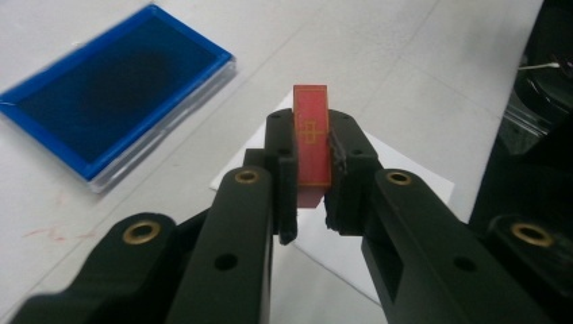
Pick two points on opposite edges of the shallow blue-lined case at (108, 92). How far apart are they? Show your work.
True size ≈ 13.1 cm
Edge pixels: (47, 148), (184, 24)
Apparent size = √((184 - 47)² + (148 - 24)²) = 185 px
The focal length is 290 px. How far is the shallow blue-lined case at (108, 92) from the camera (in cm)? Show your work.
Distance = focal length · true size / apparent size = 290 · 13.1 / 185 = 20.5 cm
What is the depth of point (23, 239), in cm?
16.4
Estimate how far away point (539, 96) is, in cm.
67.0
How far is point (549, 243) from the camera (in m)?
0.060
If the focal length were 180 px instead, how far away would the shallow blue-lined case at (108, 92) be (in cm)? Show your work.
Distance = focal length · true size / apparent size = 180 · 13.1 / 185 = 12.7 cm
